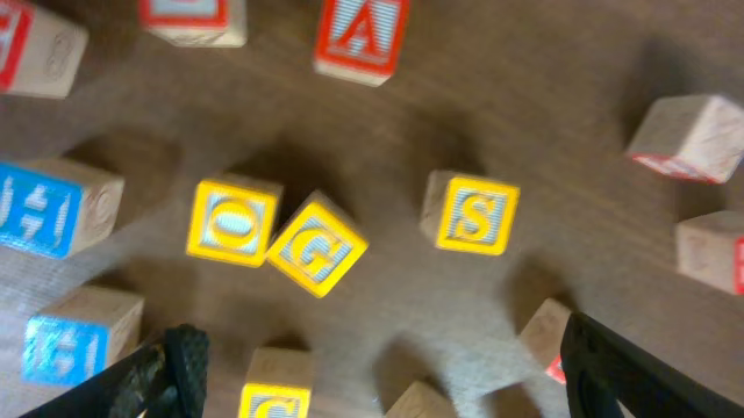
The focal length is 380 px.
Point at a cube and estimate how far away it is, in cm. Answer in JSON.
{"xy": [362, 34], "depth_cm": 14.1}
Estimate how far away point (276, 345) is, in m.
0.20
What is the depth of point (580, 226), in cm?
20.2
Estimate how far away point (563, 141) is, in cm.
19.1
